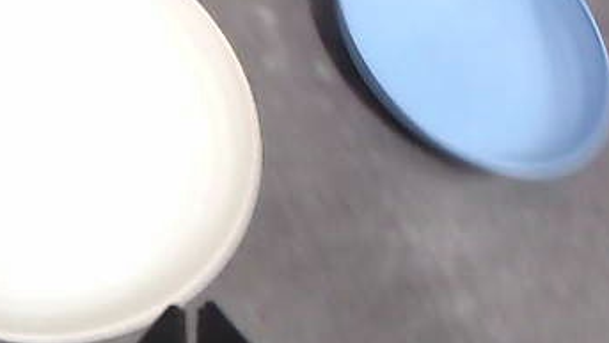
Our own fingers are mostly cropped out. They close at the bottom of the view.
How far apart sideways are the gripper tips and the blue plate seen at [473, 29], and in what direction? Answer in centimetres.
17.7 cm right.
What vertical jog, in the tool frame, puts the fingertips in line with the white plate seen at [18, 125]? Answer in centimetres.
5.2 cm down.
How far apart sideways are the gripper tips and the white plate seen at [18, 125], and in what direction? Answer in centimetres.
7.9 cm left.
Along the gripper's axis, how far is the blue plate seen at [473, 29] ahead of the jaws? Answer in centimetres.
39.9 cm.
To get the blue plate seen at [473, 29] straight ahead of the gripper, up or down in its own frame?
Down.
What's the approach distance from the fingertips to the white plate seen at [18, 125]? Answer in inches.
9.3 in.
